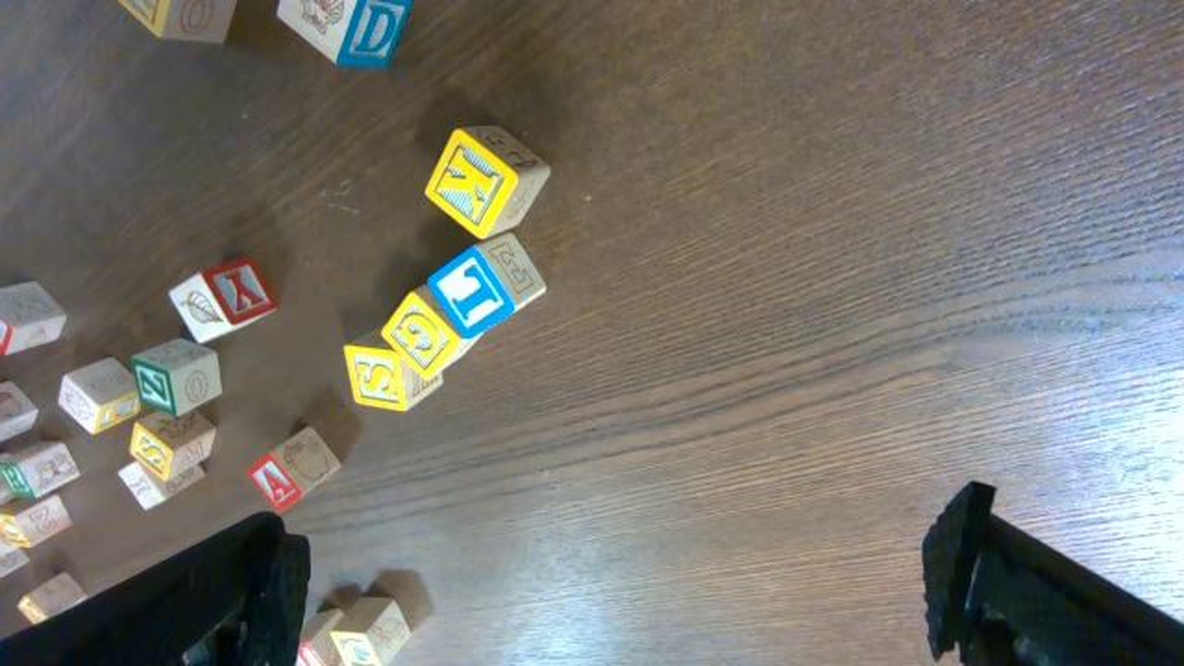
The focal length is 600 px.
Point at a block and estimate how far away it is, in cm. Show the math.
Pixel: (224, 298)
Edge pixels: (208, 270), (237, 328)
Apparent size = √((237 − 208)² + (328 − 270)²) = 65 px
True size ≈ 3.2 cm
Distance = focal length × true size / apparent size = 600 × 3.2 / 65 = 29.5 cm
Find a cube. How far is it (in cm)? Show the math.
Pixel: (97, 398)
Edge pixels: (86, 367), (111, 425)
Apparent size = √((111 − 86)² + (425 − 367)²) = 63 px
True size ≈ 3.9 cm
Distance = focal length × true size / apparent size = 600 × 3.9 / 63 = 37.1 cm
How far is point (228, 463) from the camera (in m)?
0.390
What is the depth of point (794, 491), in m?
0.254
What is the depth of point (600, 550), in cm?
30.4
